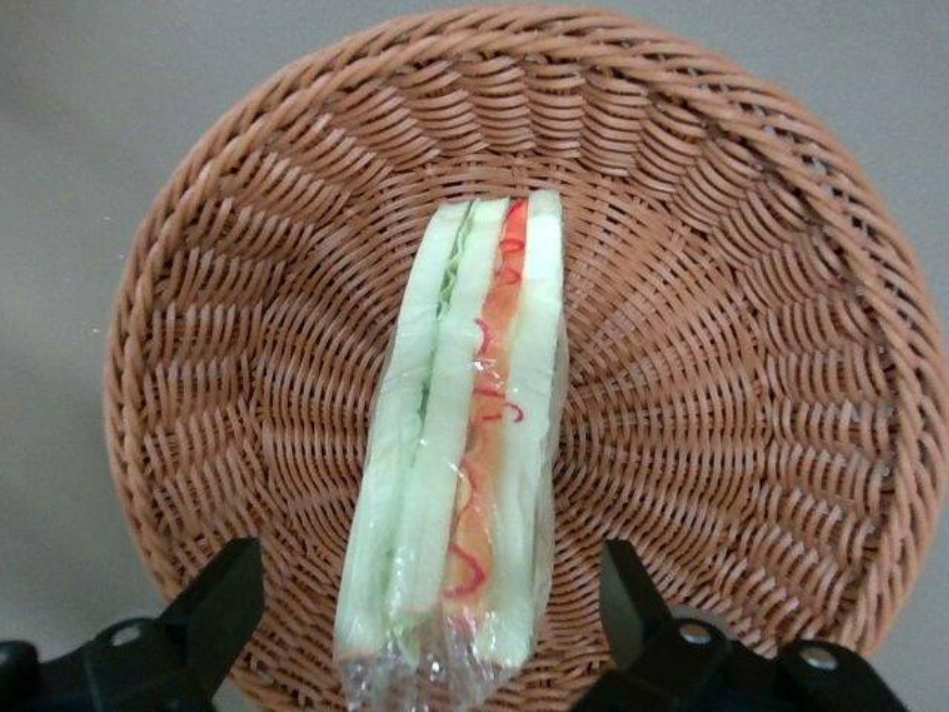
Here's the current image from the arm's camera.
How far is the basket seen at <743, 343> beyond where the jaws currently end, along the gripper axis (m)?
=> 0.066
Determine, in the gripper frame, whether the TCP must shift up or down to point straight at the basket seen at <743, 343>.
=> up
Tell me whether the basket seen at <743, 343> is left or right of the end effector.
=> right
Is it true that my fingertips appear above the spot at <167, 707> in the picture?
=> yes
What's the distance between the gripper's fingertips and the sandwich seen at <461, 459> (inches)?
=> 1.4
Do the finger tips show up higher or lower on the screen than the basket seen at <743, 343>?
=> lower
